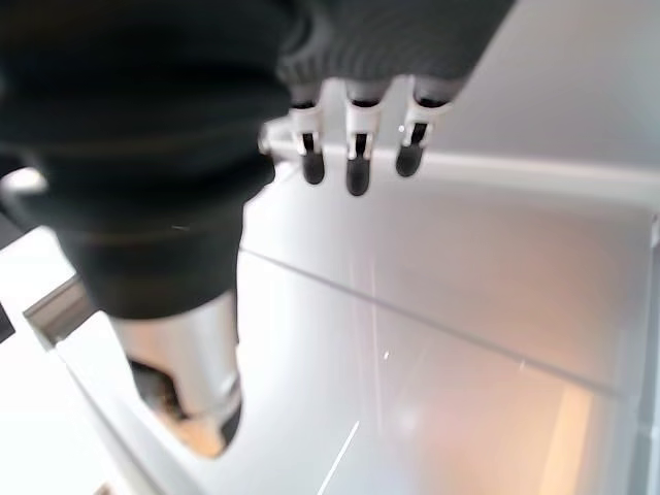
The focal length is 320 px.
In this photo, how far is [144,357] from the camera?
0.254 feet

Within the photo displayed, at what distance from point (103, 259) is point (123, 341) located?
0.082 feet

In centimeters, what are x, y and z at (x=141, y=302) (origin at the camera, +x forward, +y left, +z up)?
(6.8, 3.6, -0.8)

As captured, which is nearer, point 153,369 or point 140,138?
point 140,138

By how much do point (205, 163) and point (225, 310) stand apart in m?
0.038

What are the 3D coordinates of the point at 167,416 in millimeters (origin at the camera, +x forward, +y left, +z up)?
(88, 40, -41)

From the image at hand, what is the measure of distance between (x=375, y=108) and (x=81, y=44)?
13.4cm

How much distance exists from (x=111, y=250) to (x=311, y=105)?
119 mm

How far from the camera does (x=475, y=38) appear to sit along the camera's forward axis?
7.7 centimetres

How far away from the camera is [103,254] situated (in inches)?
2.39

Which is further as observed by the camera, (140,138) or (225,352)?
(225,352)

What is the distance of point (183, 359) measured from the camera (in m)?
0.079

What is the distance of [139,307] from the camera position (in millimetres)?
69

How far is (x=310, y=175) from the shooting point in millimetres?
192

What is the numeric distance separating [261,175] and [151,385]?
0.059m

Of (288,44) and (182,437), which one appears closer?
(288,44)

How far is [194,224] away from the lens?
2.45 inches

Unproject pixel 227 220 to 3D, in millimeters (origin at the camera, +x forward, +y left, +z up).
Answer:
(67, 18, 9)

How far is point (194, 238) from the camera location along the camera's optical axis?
0.211 feet

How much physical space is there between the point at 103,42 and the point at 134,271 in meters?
0.038

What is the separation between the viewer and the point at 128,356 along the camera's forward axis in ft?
0.262
